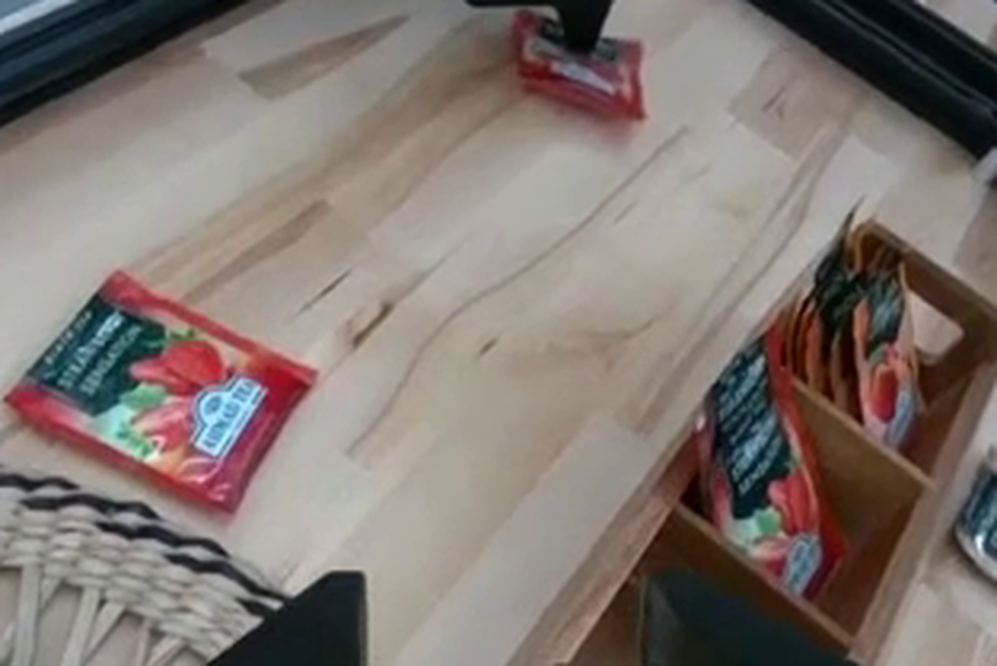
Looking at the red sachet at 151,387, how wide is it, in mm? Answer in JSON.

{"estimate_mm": 72}

